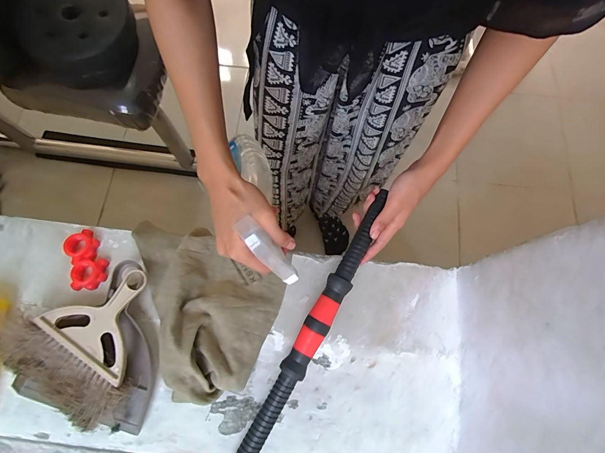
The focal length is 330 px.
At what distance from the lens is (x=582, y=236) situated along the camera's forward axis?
0.884ft

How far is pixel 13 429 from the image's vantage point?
403 millimetres

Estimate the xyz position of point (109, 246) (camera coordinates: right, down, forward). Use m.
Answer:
(-0.274, 0.029, 0.468)

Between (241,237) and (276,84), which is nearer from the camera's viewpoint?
(241,237)

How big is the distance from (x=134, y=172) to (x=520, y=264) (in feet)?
3.720

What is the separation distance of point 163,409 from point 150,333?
0.095 m

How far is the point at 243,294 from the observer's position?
0.446 meters

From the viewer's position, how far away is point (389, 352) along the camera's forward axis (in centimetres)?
43.7

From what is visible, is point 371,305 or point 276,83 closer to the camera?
point 371,305

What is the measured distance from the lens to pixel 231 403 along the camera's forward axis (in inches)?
16.42

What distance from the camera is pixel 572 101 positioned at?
3.917ft

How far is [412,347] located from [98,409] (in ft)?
1.276

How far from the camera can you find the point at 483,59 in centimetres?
34.8

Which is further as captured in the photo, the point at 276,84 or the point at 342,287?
the point at 276,84

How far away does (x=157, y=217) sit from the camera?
109.9 centimetres

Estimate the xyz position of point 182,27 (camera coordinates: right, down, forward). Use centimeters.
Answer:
(-11.4, -19.0, 31.6)

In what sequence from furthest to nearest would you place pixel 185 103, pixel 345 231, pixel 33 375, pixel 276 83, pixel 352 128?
pixel 345 231 > pixel 352 128 > pixel 276 83 > pixel 33 375 > pixel 185 103

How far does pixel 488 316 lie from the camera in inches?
15.12

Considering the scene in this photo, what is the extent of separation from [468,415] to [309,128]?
1.609ft

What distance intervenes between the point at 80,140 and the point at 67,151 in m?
0.060

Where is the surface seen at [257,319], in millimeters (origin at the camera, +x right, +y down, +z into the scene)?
(-59, 122, 433)

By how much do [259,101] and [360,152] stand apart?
221 millimetres

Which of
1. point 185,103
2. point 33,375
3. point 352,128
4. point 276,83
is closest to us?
point 185,103
